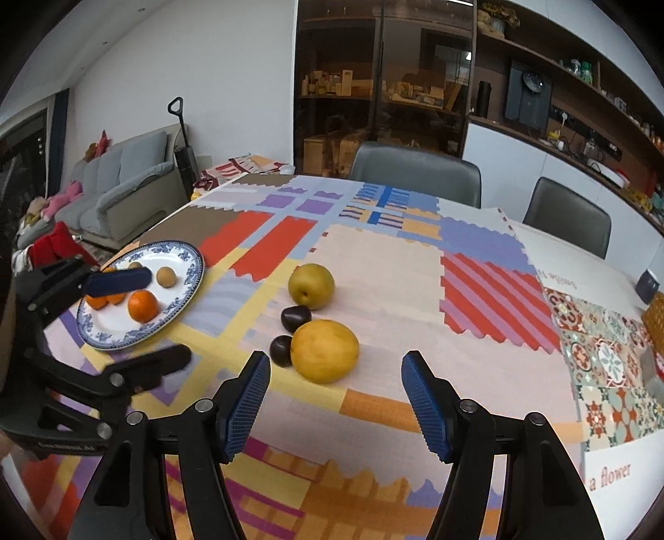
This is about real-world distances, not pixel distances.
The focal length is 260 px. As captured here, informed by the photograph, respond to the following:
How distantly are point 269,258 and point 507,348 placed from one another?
0.318 m

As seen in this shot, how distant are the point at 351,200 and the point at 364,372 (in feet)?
1.287

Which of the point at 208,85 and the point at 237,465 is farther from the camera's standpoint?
the point at 208,85

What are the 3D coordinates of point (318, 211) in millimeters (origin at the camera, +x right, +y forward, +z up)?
(-32, 460, 138)

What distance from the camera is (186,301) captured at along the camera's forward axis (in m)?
0.252

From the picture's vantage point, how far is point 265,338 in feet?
0.785

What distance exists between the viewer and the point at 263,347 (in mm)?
231

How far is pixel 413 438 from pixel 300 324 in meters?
0.142

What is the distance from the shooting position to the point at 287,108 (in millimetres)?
1308

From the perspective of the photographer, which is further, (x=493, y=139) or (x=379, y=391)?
(x=493, y=139)

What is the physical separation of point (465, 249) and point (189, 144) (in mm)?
2174

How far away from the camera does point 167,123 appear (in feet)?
4.993

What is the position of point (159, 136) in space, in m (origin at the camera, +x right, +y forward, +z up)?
(-1.465, 1.464, 1.245)

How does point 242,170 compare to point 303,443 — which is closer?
point 303,443

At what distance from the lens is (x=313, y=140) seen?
119.0cm

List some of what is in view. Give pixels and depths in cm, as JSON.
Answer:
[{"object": "dark plum", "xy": [281, 351], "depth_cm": 20.7}, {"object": "patchwork tablecloth", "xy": [374, 258], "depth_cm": 35.2}, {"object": "big yellow citrus", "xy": [325, 351], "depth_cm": 18.0}, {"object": "blue-and-white plate", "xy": [189, 254], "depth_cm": 32.3}, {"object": "greenish-yellow pear", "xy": [311, 285], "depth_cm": 24.5}, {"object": "tan round fruit", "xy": [167, 276], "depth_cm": 27.3}]

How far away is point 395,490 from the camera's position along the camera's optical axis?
0.451 ft

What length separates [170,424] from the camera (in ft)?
0.207
